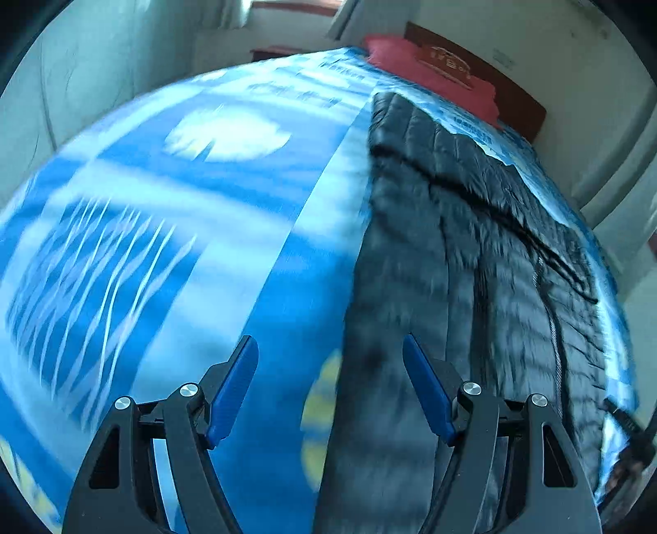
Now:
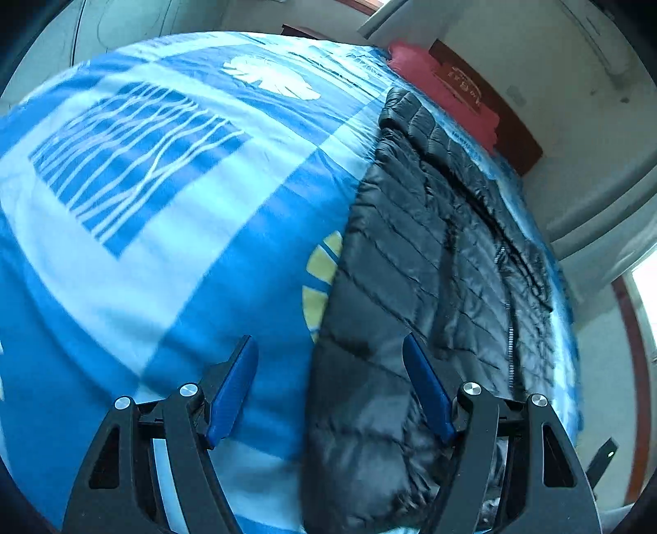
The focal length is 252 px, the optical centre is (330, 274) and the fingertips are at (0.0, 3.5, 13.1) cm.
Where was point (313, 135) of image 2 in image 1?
[284, 208]
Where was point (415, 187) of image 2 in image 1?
[429, 238]
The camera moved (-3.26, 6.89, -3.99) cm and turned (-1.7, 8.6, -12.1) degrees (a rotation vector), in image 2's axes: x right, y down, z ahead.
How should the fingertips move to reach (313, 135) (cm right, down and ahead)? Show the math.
Match in image 1: (284, 208)
Lens distortion: significant, but it mostly cancels in the depth
With the camera's turn undone = (284, 208) rotated by (1.7, -8.6, 12.1) degrees = (260, 185)
Parallax in x = 260 - 313 = -53 px
Pixels from centre = 260 - 330 = -70 px
Depth = (focal length * move right - pixels from centre * move ahead) / parallax = (252 * (-3.26) - (-70) * (-3.99)) / (-53) = (-821.52 - 279.3) / (-53) = -1100.82 / (-53) = 20.8 cm
Right of the camera ≈ -1.6 cm
Down from the camera ≈ -12.9 cm
From the fingertips = (right, down, depth) - fingertips = (-1.6, -12.9, 20.8) - (0.0, 3.5, 13.1) = (-1.6, -16.4, 7.7) cm
Between the fingers? no
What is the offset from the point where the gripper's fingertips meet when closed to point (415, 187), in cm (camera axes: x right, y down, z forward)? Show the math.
Match in image 1: (429, 238)
Lens distortion: too large to triangulate
Depth ≈ 23.6 cm
Right of the camera ≈ 8.7 cm
Down from the camera ≈ -8.9 cm
From the fingertips = (right, down, depth) - fingertips = (8.7, -8.9, 23.6) - (0.0, 3.5, 13.1) = (8.7, -12.4, 10.5) cm
Between the fingers? no
